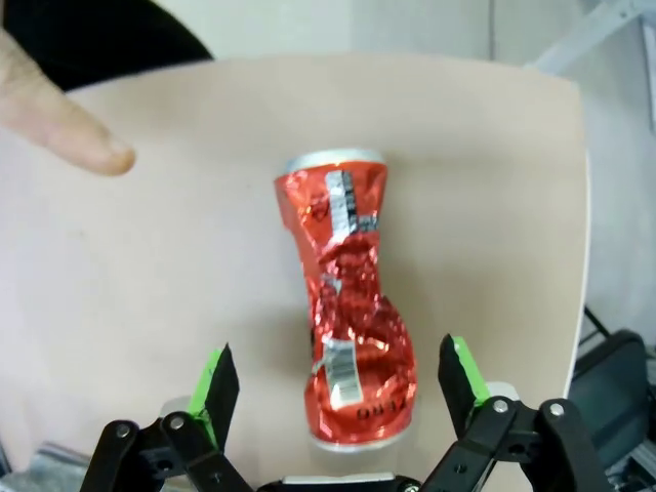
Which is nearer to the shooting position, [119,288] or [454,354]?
[454,354]

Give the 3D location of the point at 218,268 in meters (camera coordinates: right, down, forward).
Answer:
(-0.058, 0.007, 0.199)

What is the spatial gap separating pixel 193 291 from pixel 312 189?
0.329 feet

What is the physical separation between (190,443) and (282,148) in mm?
149

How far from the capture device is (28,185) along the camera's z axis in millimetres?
206

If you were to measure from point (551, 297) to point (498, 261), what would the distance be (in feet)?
0.14

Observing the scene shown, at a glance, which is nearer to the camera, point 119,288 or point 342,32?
point 119,288

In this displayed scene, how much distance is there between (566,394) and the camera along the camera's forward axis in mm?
192

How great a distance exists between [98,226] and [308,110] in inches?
5.69

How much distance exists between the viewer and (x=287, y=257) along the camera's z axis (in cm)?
19.6

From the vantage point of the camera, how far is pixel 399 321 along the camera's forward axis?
158 millimetres

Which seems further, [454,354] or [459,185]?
[459,185]

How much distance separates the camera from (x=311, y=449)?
8.08 inches

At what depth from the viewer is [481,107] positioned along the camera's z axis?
18.0 cm

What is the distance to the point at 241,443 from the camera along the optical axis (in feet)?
0.69

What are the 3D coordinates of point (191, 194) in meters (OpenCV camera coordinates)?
(-0.074, -0.034, 0.197)

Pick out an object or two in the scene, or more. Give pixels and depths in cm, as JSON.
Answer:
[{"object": "red can", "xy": [349, 328], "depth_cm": 15.4}]

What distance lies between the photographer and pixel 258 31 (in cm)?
99.0
